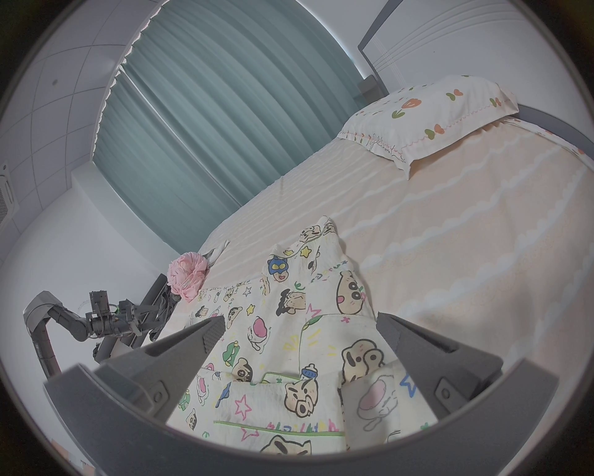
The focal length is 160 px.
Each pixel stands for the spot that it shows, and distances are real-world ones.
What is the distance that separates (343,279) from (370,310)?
0.043 m

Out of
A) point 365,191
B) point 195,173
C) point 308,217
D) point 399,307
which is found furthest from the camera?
point 195,173

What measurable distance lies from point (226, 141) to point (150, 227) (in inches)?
76.28

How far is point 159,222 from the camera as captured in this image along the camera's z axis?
6.217 ft

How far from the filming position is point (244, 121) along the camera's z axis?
1.175 m

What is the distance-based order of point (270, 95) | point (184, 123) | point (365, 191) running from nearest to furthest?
point (365, 191), point (270, 95), point (184, 123)

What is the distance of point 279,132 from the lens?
4.078ft

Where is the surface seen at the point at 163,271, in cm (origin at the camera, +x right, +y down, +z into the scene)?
(-211.0, 51.5, 205.0)

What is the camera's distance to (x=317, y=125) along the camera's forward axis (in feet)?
3.918

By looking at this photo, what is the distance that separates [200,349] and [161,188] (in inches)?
91.16

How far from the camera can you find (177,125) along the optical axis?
115.2cm

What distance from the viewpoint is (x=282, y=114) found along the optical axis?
1.143 meters

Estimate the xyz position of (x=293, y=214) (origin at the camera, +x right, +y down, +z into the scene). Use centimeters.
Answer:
(-1.1, -7.2, 47.7)

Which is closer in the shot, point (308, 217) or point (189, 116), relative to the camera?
point (308, 217)

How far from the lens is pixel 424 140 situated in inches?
8.65

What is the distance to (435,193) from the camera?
0.189 meters

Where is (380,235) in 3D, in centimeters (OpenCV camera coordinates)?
(11.9, -0.5, 21.4)

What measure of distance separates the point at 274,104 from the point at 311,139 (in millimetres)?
439

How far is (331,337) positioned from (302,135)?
1492mm

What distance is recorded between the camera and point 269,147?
4.334ft

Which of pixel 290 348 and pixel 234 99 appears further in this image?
pixel 234 99

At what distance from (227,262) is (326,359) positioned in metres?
0.526

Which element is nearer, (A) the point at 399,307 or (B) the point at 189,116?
(A) the point at 399,307
